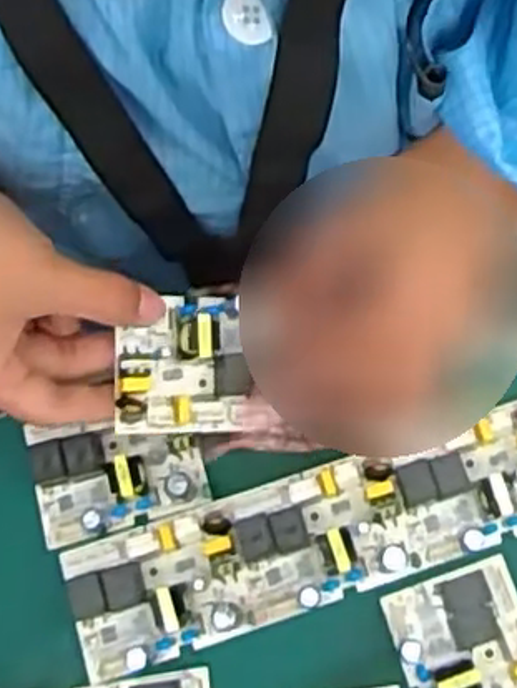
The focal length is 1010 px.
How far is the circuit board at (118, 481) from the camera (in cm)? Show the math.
Edges: (34, 487), (210, 488)
Physical size ≈ 8.4 cm
Apparent size = √((210 − 34)² + (488 − 487)²) = 176 px
Distance from the camera = focal length × physical size / apparent size = 1010 × 8.4 / 176 = 48.2 cm
